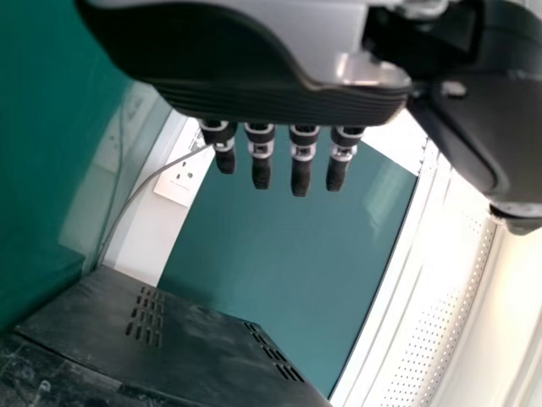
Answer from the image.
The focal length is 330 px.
Q1. Give me the range from the camera to the point at x=277, y=192.
A1. About 632 mm

